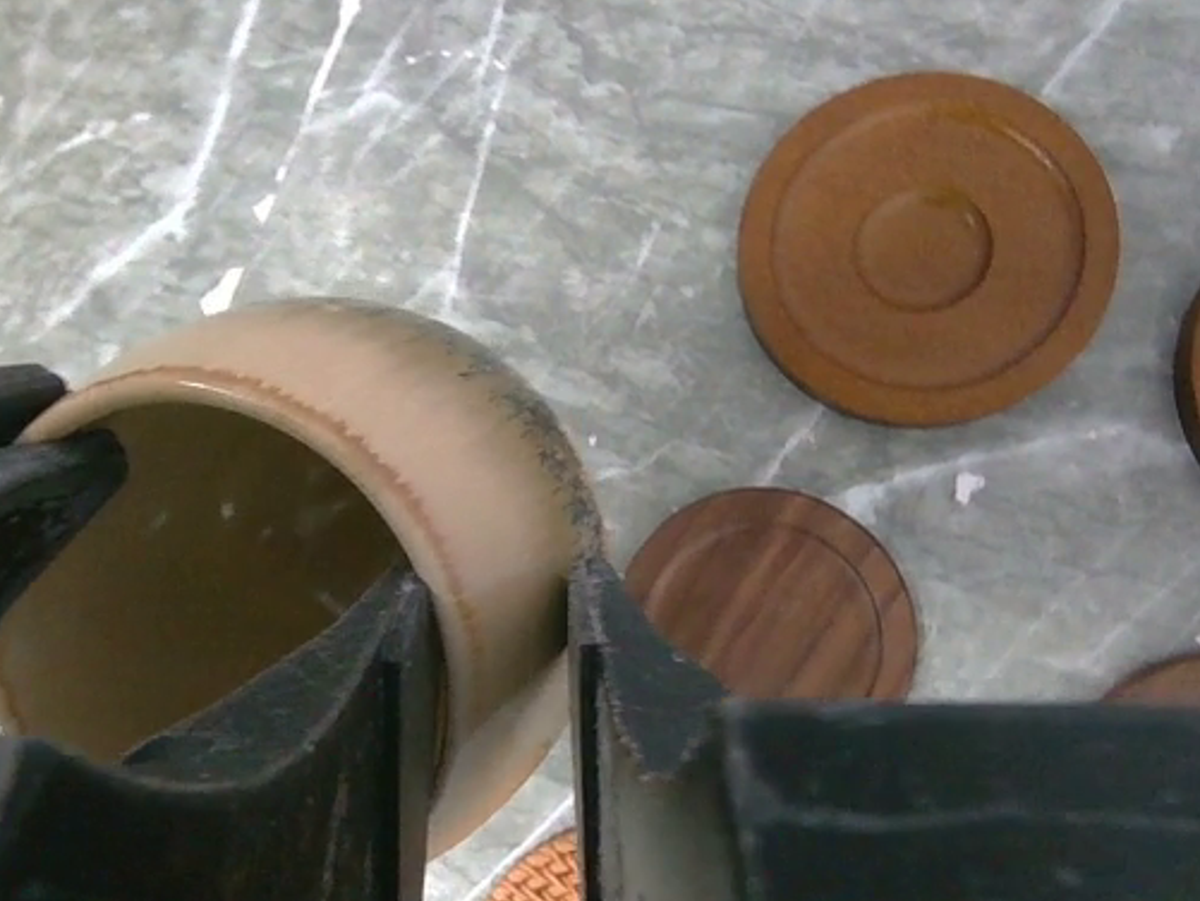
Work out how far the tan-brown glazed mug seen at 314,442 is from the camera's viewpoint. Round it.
About 0.13 meters

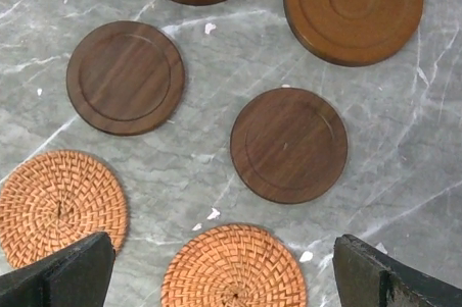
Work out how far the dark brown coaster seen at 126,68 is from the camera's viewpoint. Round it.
About 0.31 meters

